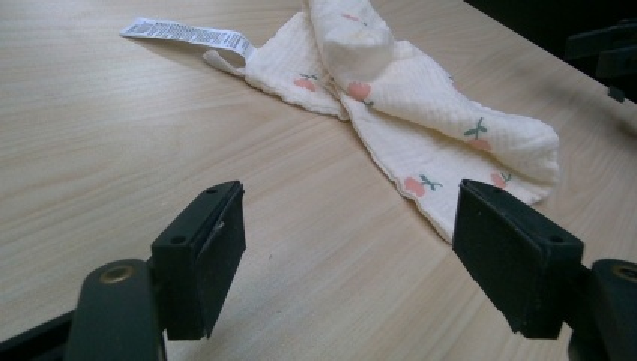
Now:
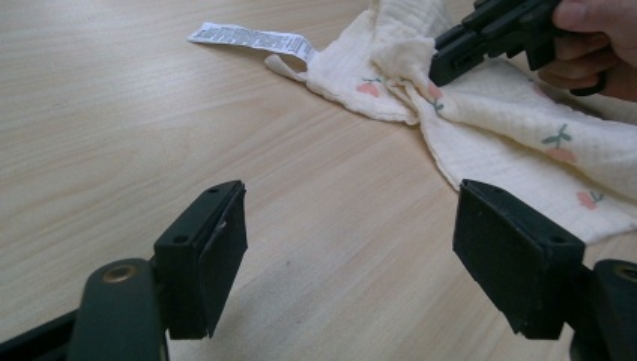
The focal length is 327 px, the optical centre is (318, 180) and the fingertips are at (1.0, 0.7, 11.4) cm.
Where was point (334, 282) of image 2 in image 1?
[312, 276]
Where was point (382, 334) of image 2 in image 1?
[356, 325]
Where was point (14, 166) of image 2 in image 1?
[4, 151]
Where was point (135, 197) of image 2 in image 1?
[126, 188]
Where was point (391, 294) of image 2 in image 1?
[365, 289]
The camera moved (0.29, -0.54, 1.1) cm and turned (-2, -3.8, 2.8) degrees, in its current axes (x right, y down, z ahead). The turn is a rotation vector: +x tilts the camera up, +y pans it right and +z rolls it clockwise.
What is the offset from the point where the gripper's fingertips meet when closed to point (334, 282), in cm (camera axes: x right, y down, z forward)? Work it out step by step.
In image 1: (312, 276)
Lens distortion: small
Corrected for the turn = (312, 276) rotated by (2, 3.8, -2.8) degrees = (338, 264)
Shift in y = 264 - 282 = -18 px
Pixels from centre = 264 - 180 = 84 px
Depth = (focal length × move down - pixels from centre × move ahead) / shift = (327 × (-0.54) - 84 × 1.1) / (-18) = (-176.58 - 92.4) / (-18) = -268.98 / (-18) = 14.9 cm
Right of the camera = (x - centre x) × depth / focal length = (334 - 318) × 14.9 / 327 = 0.7 cm
Down from the camera = (y - centre y) × depth / focal length = (282 - 180) × 14.9 / 327 = 4.6 cm
Offset = (right, down, depth) - fingertips = (0.7, 4.6, 14.9) - (1.0, 0.7, 11.4) = (-0.3, 3.9, 3.5) cm
Would closing now pinch that exact spot? no
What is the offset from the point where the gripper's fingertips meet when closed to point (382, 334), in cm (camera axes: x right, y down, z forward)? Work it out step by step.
In image 1: (356, 325)
Lens distortion: small
Corrected for the turn = (356, 325) rotated by (2, 3.8, -2.8) degrees = (384, 310)
Shift in y = 310 - 334 = -24 px
Pixels from centre = 310 - 180 = 130 px
Depth = (focal length × move down - pixels from centre × move ahead) / shift = (327 × (-0.54) - 130 × 1.1) / (-24) = (-176.58 - 143) / (-24) = -319.58 / (-24) = 13.3 cm
Right of the camera = (x - centre x) × depth / focal length = (382 - 318) × 13.3 / 327 = 2.6 cm
Down from the camera = (y - centre y) × depth / focal length = (334 - 180) × 13.3 / 327 = 6.3 cm
Offset = (right, down, depth) - fingertips = (2.6, 6.3, 13.3) - (1.0, 0.7, 11.4) = (1.6, 5.6, 1.9) cm
Would closing now pinch that exact spot? no
